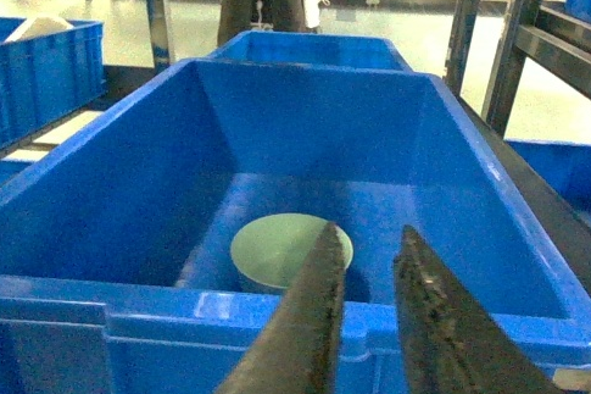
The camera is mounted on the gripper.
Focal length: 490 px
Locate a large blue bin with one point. [109, 301]
